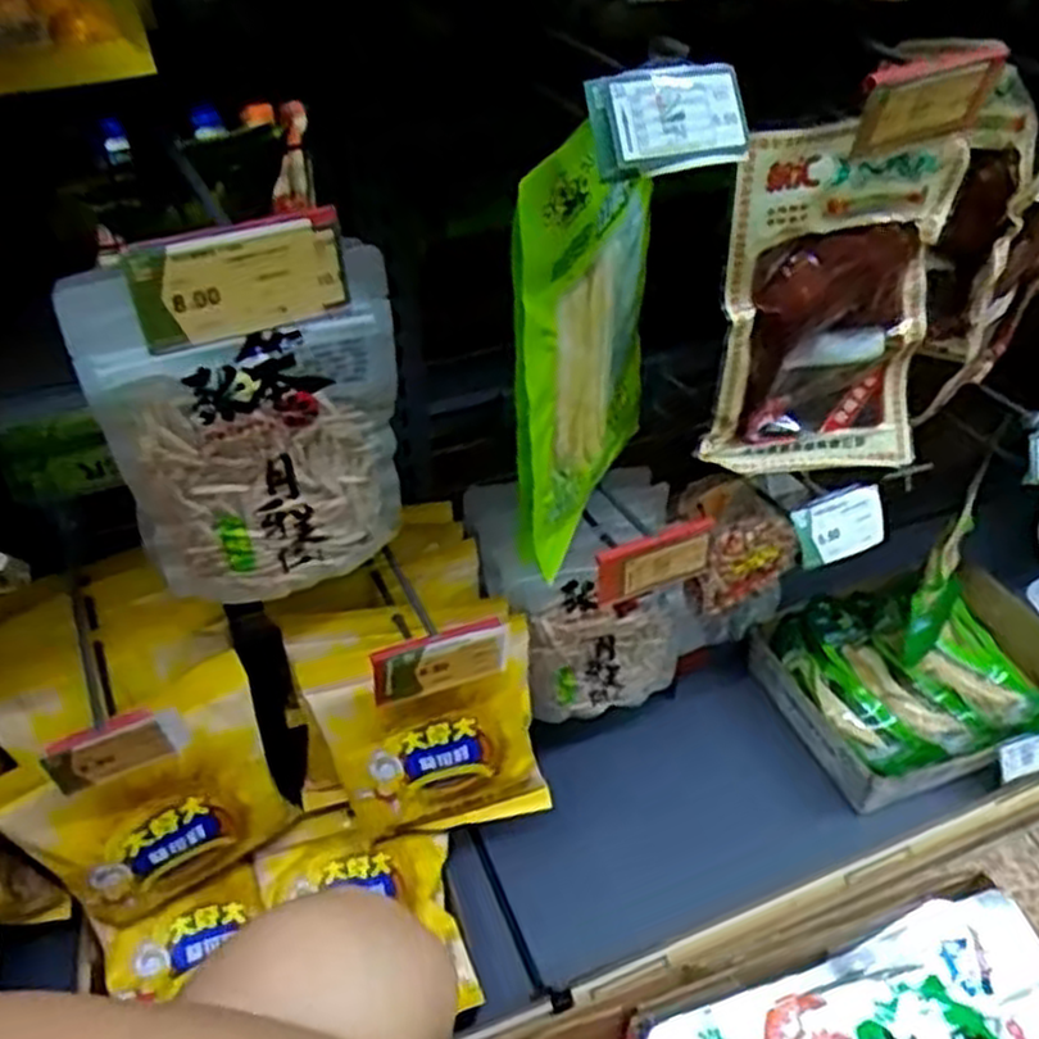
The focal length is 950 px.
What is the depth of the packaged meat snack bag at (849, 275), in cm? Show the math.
Edge pixels: (855, 118), (799, 471)
Actual size ≈ 21.1 cm
Apparent size = √((855 − 799)² + (471 − 118)²) = 357 px
Depth = focal length × actual size / apparent size = 950 × 21.1 / 357 = 56.1 cm
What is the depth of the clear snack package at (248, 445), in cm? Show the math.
Edge pixels: (349, 239), (349, 573)
Actual size ≈ 16.7 cm
Apparent size = 573 − 239 = 334 px
Depth = focal length × actual size / apparent size = 950 × 16.7 / 334 = 47.5 cm
